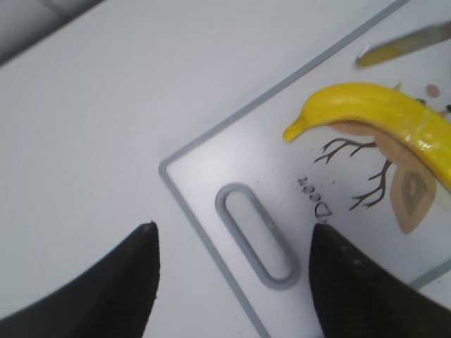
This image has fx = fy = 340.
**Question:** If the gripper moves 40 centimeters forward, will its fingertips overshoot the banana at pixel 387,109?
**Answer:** Yes.

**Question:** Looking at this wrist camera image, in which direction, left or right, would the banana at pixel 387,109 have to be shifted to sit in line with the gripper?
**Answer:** left

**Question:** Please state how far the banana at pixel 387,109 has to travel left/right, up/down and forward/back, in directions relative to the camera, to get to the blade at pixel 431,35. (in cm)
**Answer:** right: 5.6, up: 7.3 and forward: 3.3

